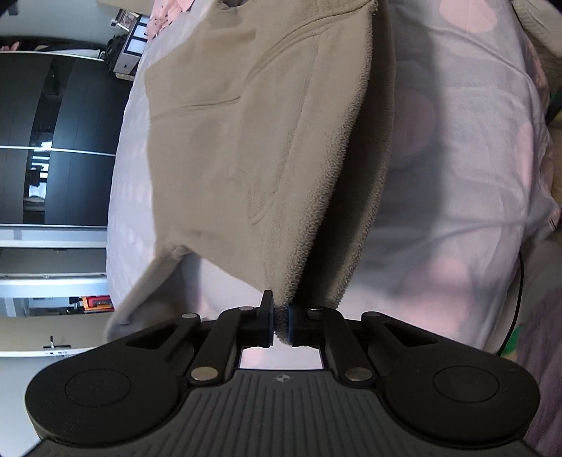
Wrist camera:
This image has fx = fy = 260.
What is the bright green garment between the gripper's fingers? The garment there is grey-beige, not bright green.
What's the camera-distance offset of the spot at pixel (128, 127) beyond the bed at (457, 176), in inches? Answer in a sentence. The depth gap between the bed at (457, 176) and the farther spot at pixel (128, 127) is 35.7 inches.
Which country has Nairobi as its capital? Nairobi is the capital of Kenya.
Check which of the spot at pixel (435, 173) and the spot at pixel (92, 390) is farther from the camera. Answer in a sentence. Of the spot at pixel (435, 173) and the spot at pixel (92, 390), the one farther from the camera is the spot at pixel (435, 173).
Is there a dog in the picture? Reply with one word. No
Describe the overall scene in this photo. A black gripper at the bottom of the view is closed on a grey-beige garment spread over a pale sheet with pink spots. The view is tilted, and white-framed furniture with shelves or drawers stands on the left.
Give the 3D distance separating the spot at pixel (426, 269) and the spot at pixel (128, 127). I need it in inches. Answer in a sentence. The spot at pixel (426, 269) and the spot at pixel (128, 127) sit about 55.2 inches from each other.
